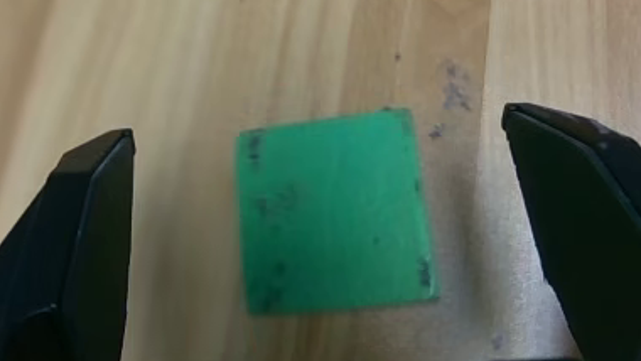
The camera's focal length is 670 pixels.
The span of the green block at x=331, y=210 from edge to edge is 3.9 centimetres.
